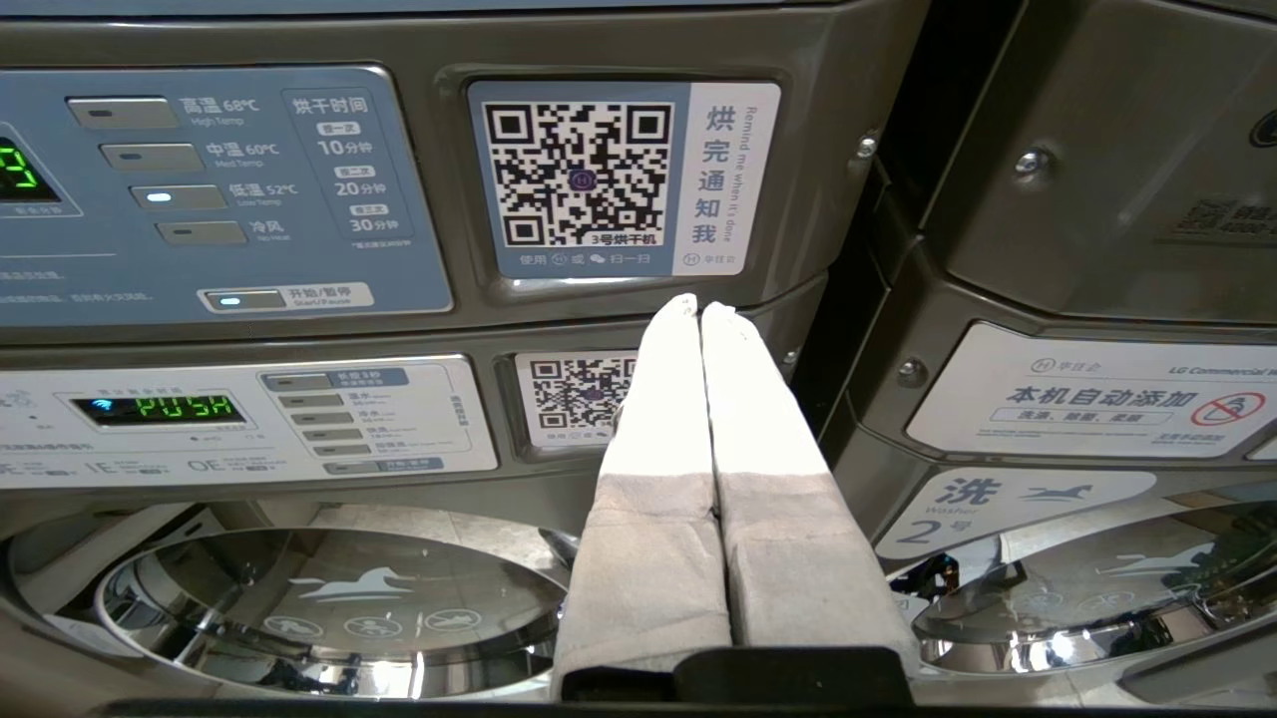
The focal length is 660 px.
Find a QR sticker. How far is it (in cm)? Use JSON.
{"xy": [579, 153], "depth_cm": 22.2}
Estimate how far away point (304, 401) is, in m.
0.308
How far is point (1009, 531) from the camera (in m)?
0.472
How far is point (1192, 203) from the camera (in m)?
0.244
